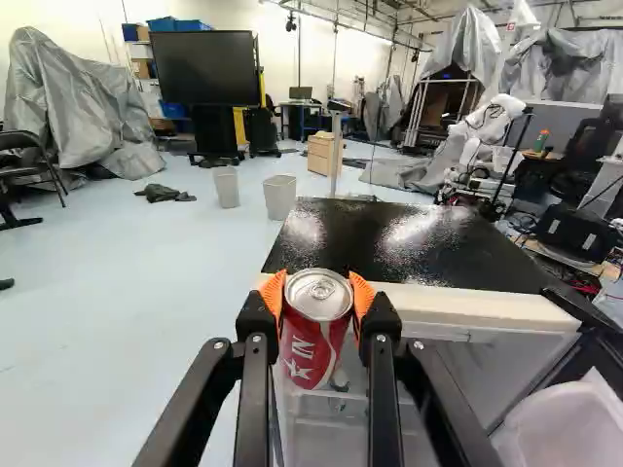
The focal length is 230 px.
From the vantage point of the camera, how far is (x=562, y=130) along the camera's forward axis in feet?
7.73

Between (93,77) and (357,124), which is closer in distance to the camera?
(93,77)

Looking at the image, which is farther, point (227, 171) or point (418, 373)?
point (227, 171)

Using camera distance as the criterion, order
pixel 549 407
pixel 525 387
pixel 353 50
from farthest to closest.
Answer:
pixel 353 50
pixel 525 387
pixel 549 407

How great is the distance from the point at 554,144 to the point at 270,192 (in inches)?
119.41

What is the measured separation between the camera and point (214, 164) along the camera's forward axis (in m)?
3.98

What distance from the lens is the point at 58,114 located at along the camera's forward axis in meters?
2.52

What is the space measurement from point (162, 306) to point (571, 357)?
1.60 metres

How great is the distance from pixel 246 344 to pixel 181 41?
4401 millimetres

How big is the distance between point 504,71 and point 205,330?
3935 mm

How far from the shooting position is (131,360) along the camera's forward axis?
1031mm

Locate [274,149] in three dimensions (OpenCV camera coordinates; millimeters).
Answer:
(-969, -1984, 4891)

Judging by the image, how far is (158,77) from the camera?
3.35 meters

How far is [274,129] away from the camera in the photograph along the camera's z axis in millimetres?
4681

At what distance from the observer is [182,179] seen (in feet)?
11.20

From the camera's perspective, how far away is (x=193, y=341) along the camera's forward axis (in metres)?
1.13

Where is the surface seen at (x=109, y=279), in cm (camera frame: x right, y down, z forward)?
(-136.6, 23.2, 148.6)

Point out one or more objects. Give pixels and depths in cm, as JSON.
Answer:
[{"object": "red soda can", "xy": [311, 345], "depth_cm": 18.3}]
